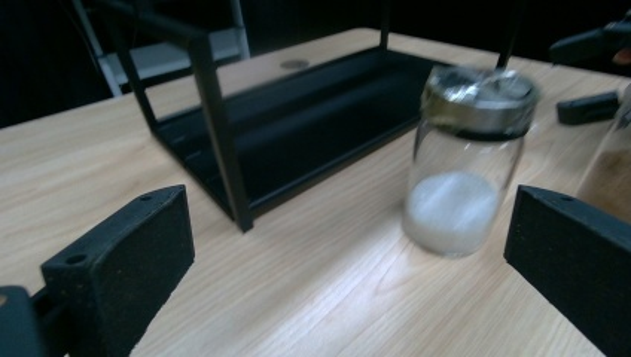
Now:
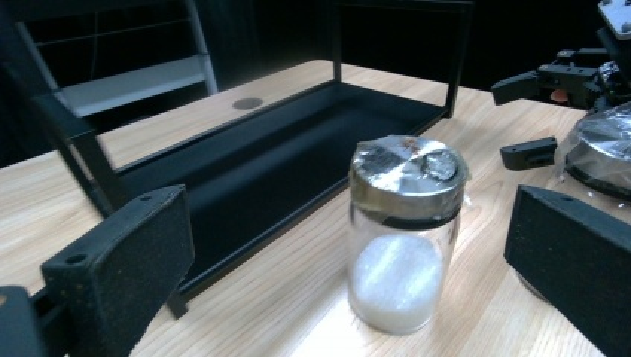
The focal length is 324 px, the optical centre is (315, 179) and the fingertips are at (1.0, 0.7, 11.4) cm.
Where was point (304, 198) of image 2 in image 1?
[355, 144]
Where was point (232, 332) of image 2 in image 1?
[296, 246]
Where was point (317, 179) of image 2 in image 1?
[367, 129]
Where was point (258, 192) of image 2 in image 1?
[309, 137]
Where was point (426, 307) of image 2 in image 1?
[480, 231]
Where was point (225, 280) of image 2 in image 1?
[286, 205]
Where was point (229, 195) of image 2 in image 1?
[282, 139]
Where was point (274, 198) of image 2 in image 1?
[326, 142]
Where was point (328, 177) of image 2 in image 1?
[378, 127]
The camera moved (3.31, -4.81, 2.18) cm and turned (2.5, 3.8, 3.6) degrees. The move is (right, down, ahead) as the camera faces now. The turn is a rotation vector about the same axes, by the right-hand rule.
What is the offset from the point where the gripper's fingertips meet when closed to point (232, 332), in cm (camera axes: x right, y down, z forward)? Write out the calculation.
Match in image 1: (296, 246)
Lens distortion: small
Corrected for the turn = (296, 246) rotated by (-2.5, -3.8, -3.6) degrees = (279, 263)
Disparity in y = 263 - 332 = -69 px
Pixels from centre = 263 - 179 = 84 px
Depth = (focal length · move down - pixels from centre · move ahead) / disparity = (324 · (-4.81) - 84 · 2.18) / (-69) = (-1558.44 - 183.12) / (-69) = -1741.56 / (-69) = 25.2 cm
Right of the camera = (x - centre x) · depth / focal length = (232 - 315) · 25.2 / 324 = -6.5 cm
Down from the camera = (y - centre y) · depth / focal length = (332 - 179) · 25.2 / 324 = 11.9 cm
From the fingertips = (right, down, depth) - fingertips = (-6.5, 11.9, 25.2) - (1.0, 0.7, 11.4) = (-7.5, 11.2, 13.8) cm
Between the fingers? no
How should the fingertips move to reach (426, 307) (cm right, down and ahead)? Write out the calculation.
Match in image 1: (480, 231)
Lens distortion: small
Corrected for the turn = (480, 231) rotated by (-2.5, -3.8, -3.6) degrees = (458, 234)
Disparity in y = 234 - 307 = -73 px
Pixels from centre = 234 - 179 = 55 px
Depth = (focal length · move down - pixels from centre · move ahead) / disparity = (324 · (-4.81) - 55 · 2.18) / (-73) = (-1558.44 - 119.9) / (-73) = -1678.34 / (-73) = 23.0 cm
Right of the camera = (x - centre x) · depth / focal length = (426 - 315) · 23.0 / 324 = 7.9 cm
Down from the camera = (y - centre y) · depth / focal length = (307 - 179) · 23.0 / 324 = 9.1 cm
From the fingertips = (right, down, depth) - fingertips = (7.9, 9.1, 23.0) - (1.0, 0.7, 11.4) = (6.9, 8.4, 11.6) cm
Between the fingers? no
